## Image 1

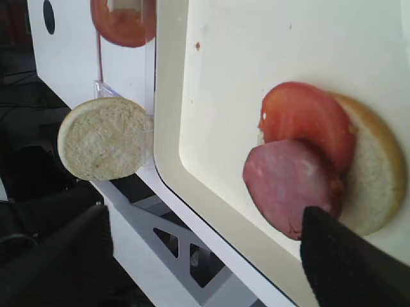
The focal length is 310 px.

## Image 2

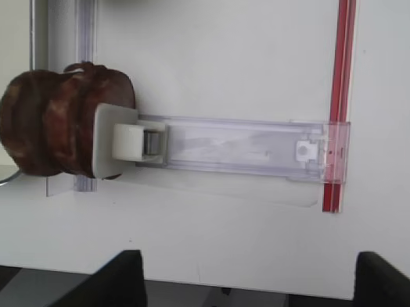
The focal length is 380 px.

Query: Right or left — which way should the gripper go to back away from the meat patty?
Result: right
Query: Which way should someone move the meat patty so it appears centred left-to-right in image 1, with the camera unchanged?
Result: left
